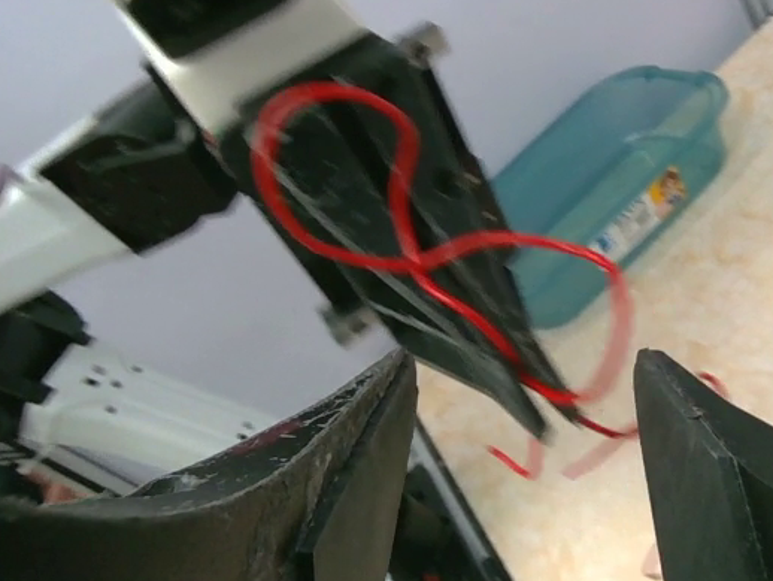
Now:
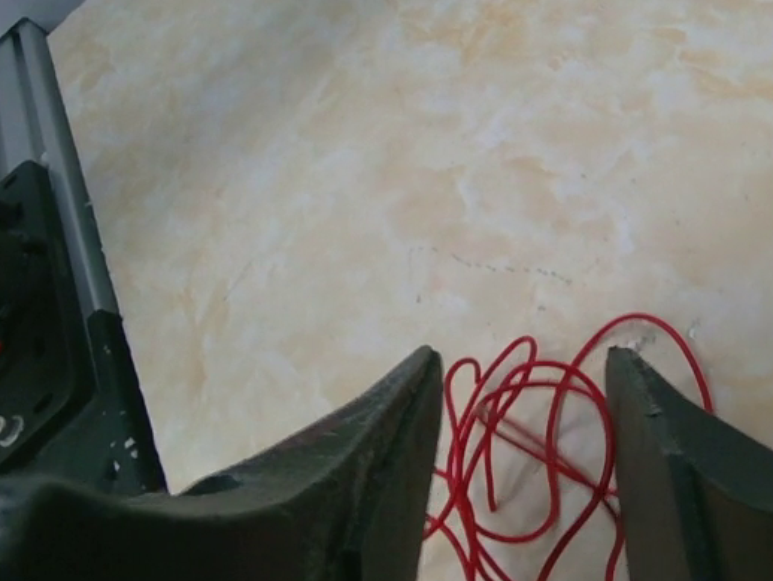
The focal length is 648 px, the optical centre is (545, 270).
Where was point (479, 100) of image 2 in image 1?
hidden
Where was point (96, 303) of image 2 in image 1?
[483, 553]
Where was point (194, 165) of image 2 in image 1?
[529, 470]
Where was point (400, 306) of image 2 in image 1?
hidden
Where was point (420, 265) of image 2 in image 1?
hidden
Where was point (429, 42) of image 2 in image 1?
hidden
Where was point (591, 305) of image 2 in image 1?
out of view
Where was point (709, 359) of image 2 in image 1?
out of view
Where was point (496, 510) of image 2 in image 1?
out of view
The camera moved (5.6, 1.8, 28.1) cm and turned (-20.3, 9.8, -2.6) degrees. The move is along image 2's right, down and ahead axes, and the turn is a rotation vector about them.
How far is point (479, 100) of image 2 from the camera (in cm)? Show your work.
Match in image 1: hidden, so can't triangulate
Depth ≈ 25.9 cm
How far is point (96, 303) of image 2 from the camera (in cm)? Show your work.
Match in image 1: (483, 553)
Lens distortion: small
With the camera's turn undone = (483, 553) rotated by (20.3, -9.8, 2.6) degrees = (370, 306)
Disparity in x = 370 − 96 = 274 px
Pixels from centre = 370 − 545 = -175 px
Depth = (focal length × move right − pixels from centre × move ahead) ÷ disparity = (648 × 5.6 − (-175) × 28.1) ÷ 274 = (3628.8 − (-4917.5)) ÷ 274 = 8546.3 ÷ 274 = 31.2 cm
